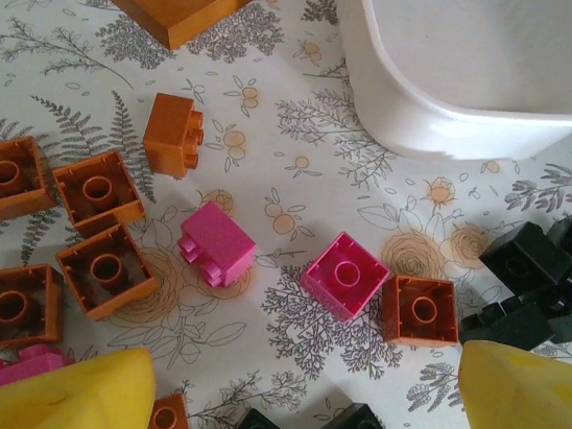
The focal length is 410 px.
<question>Judging from the image, how far is the spot at <558, 183> from the white tray at <431, 122> in centimetres?</question>
<answer>13.7</answer>
<question>Find the depth of the white tray at <431, 122>. [centimetres]</question>
<answer>20.3</answer>
<question>I need the actual distance from the spot at <452, 289> to the scattered blocks at <346, 275>, not the on-screen one. [centimetres]</question>
<answer>5.5</answer>
<question>distance from camera to the scattered blocks at <346, 275> in centimetres?</question>
<answer>20.3</answer>
